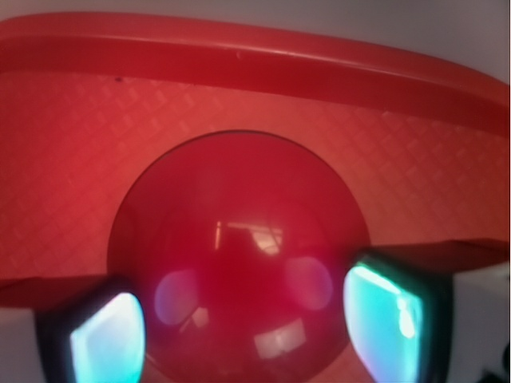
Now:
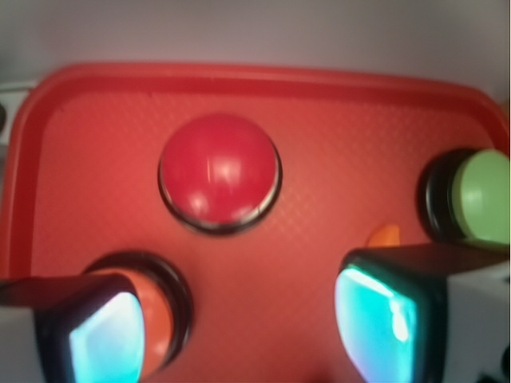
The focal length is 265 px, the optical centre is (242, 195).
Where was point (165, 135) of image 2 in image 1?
[140, 160]
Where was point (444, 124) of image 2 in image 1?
out of view
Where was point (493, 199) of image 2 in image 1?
out of view
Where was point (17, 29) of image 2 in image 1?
out of view
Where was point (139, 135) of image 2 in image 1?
[90, 156]
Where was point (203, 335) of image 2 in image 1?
out of view
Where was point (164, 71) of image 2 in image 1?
[146, 35]
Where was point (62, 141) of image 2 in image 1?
out of view
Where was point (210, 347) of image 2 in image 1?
out of view
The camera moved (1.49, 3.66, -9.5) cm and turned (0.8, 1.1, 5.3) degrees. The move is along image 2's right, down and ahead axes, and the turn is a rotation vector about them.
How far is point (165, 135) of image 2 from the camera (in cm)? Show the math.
In image 1: (140, 160)
Lens distortion: small
Without the rotation = (140, 160) rotated by (-0.8, -1.1, -5.3) degrees = (132, 173)
Shift in y = 173 - 135 = 38 px
Pixels from centre = 173 - 195 = -22 px
Depth = (focal length * move down - pixels from centre * move ahead) / shift = (265 * 3.66 - (-22) * (-9.5)) / 38 = (969.9 - 209) / 38 = 760.9 / 38 = 20.0 cm
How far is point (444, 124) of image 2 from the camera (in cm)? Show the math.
In image 1: out of view, so can't triangulate
Depth ≈ 20.7 cm
